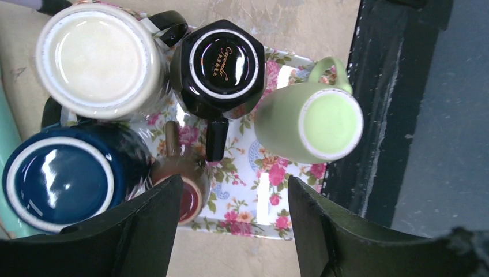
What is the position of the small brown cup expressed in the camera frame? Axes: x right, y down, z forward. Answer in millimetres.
(-54, 20, 207)
